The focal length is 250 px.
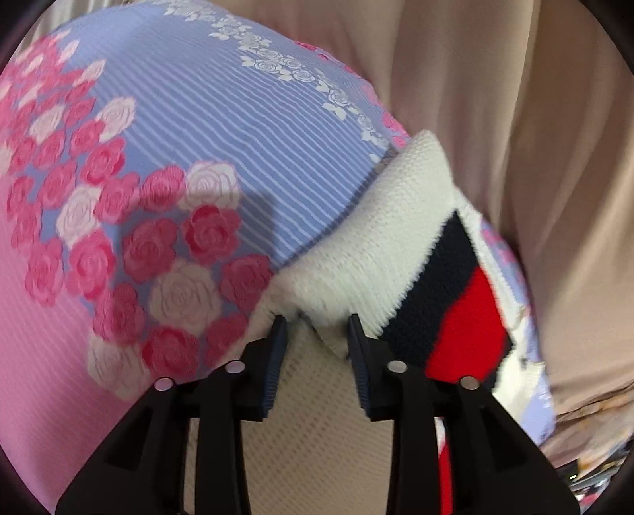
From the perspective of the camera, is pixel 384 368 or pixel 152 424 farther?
pixel 384 368

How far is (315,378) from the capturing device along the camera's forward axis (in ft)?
0.391

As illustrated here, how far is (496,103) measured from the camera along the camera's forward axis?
19.9 cm

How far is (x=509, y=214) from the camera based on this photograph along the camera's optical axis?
0.995 feet

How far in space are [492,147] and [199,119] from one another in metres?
0.353

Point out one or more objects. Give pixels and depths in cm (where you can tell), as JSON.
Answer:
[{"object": "knit sweater", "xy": [400, 253], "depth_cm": 15.0}, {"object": "rose-print sheet", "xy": [166, 166]}]

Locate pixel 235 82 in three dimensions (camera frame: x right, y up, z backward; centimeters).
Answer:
(-7.3, 15.7, -17.1)

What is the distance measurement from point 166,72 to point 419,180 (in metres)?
0.241

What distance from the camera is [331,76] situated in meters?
0.240

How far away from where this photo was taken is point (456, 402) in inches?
2.38

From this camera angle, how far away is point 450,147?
0.996 ft

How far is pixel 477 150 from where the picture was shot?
0.885 ft

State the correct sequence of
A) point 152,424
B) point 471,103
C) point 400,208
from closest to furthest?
point 152,424
point 400,208
point 471,103

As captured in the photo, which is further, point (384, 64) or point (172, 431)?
point (384, 64)

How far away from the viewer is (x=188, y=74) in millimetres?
152

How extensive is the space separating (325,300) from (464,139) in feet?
1.051

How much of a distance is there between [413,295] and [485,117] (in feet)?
0.878

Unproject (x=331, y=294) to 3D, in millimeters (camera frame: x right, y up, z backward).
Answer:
(7, -19, -122)
